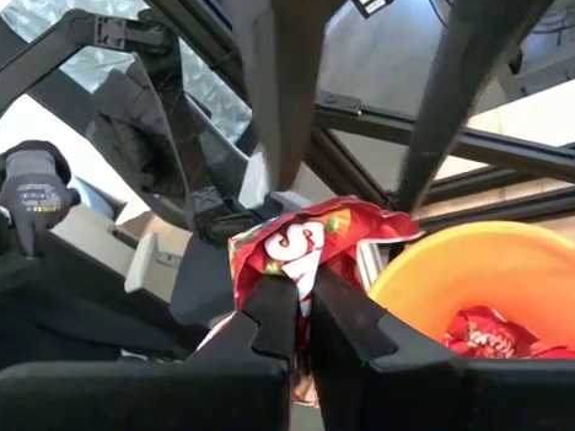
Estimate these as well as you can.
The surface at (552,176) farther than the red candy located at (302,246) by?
Approx. 253 mm
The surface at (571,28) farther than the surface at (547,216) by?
Approx. 1009 mm
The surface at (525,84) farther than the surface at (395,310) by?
Approx. 1102 mm
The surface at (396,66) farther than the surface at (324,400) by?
Approx. 2187 mm
